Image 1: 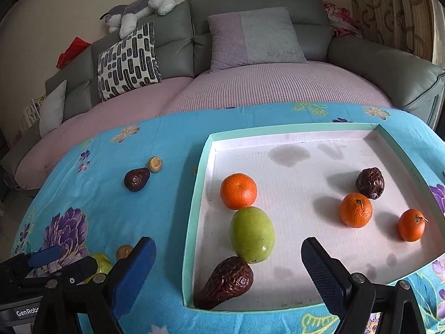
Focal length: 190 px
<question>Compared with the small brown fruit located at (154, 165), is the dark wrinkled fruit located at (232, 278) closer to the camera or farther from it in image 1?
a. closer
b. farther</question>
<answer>a</answer>
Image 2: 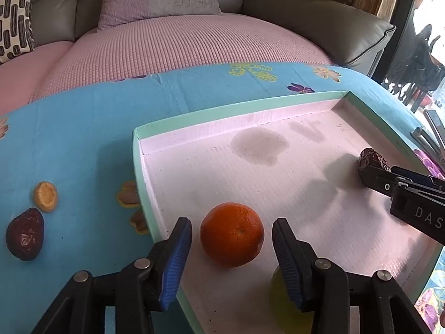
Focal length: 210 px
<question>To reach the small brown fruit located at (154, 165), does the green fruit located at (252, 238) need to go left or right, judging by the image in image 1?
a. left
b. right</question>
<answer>a</answer>
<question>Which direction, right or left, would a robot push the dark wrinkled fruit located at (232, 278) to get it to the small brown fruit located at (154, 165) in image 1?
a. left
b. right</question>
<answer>a</answer>
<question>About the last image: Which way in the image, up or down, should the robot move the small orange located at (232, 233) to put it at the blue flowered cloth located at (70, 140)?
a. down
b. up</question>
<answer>b</answer>
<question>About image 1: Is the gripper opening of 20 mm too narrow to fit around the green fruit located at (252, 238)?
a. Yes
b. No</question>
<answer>a</answer>
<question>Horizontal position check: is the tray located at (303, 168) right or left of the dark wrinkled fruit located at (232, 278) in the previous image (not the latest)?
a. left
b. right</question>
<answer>b</answer>
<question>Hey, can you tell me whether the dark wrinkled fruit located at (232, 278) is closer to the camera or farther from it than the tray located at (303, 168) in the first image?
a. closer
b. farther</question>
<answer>a</answer>
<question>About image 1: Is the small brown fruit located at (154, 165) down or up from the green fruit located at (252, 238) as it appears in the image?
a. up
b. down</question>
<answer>a</answer>
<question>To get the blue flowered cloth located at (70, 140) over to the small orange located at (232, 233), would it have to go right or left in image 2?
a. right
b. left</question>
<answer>a</answer>
